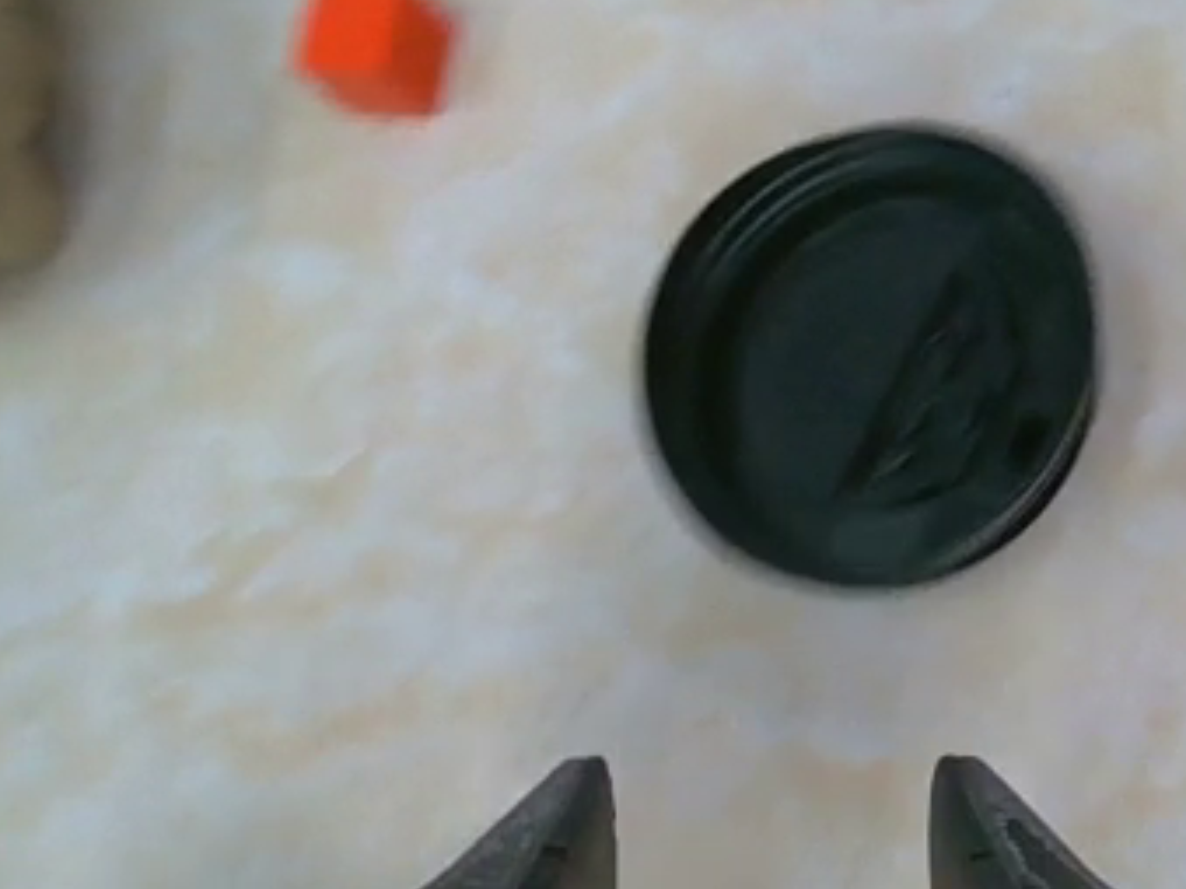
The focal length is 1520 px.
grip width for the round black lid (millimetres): 90
